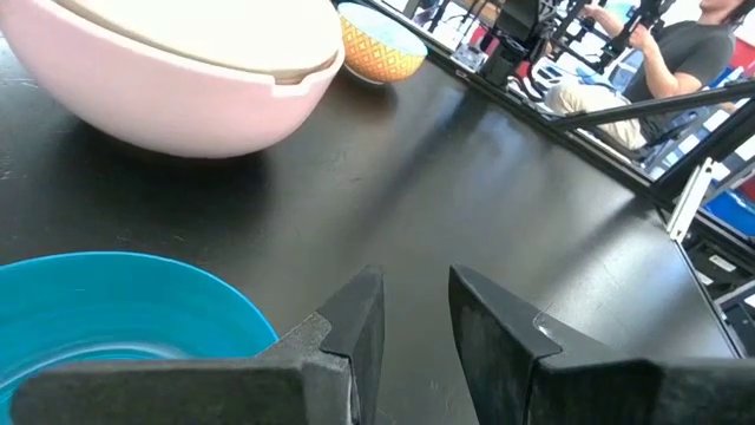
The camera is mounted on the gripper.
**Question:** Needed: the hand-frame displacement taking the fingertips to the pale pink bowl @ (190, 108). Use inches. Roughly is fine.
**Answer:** 4 inches to the left / 2 inches up / 4 inches forward

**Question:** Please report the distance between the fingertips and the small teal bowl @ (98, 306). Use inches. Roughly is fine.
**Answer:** Approx. 5 inches

